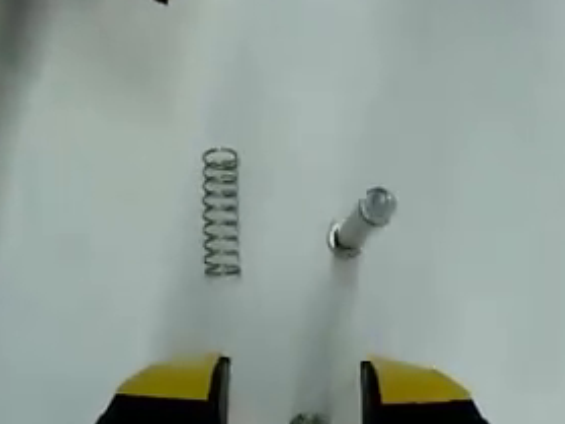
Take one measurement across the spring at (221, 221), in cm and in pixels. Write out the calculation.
Actual span ≈ 5.6 cm
Edges: (221, 149), (221, 274)
Apparent span = 274 − 149 = 125 px
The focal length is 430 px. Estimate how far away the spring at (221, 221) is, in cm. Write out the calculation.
Distance = focal length × actual span / apparent span = 430 × 5.6 / 125 = 19.3 cm
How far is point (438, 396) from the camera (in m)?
0.079
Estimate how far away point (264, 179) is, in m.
0.189
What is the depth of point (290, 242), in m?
0.180
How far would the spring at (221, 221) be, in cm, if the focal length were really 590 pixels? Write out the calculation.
Distance = focal length × actual span / apparent span = 590 × 5.6 / 125 = 26.4 cm
